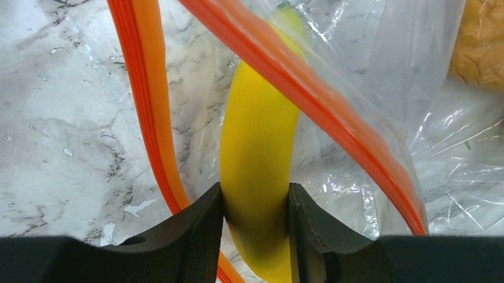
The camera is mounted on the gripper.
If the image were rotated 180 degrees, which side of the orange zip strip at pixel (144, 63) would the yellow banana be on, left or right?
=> left
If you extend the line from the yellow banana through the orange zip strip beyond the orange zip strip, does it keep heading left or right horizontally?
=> left
